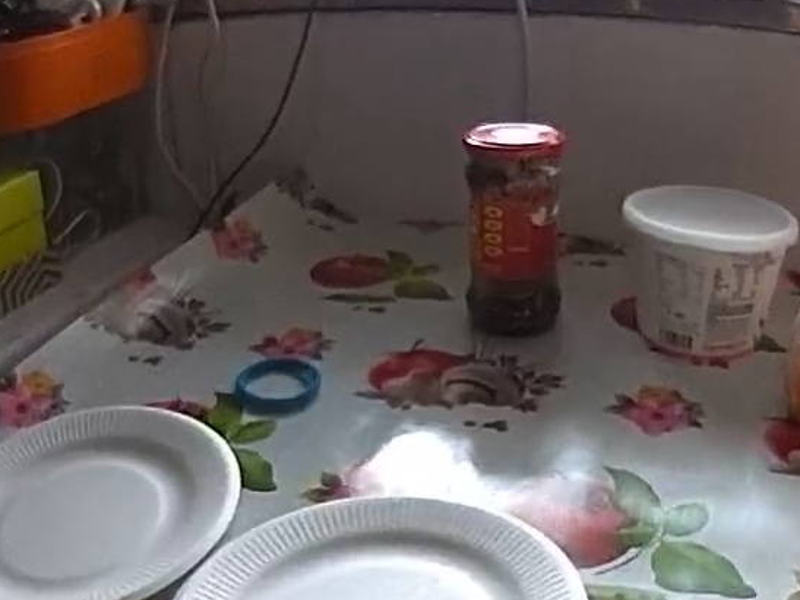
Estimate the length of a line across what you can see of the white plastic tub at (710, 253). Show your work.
True size ≈ 9.4 cm
Edges: (635, 271), (780, 271)
Size in pixels = 780 − 635 = 145 px
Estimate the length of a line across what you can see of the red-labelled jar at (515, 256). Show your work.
True size ≈ 14.2 cm
Edges: (515, 122), (515, 335)
Size in pixels = 335 − 122 = 213 px
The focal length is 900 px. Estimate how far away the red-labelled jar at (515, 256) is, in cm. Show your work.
Distance = focal length × true size / size in pixels = 900 × 14.2 / 213 = 60.0 cm
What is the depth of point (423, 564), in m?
0.40
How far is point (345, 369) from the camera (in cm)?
57.0
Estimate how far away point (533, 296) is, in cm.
59.4
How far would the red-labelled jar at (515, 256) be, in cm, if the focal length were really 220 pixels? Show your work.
Distance = focal length × true size / size in pixels = 220 × 14.2 / 213 = 14.7 cm
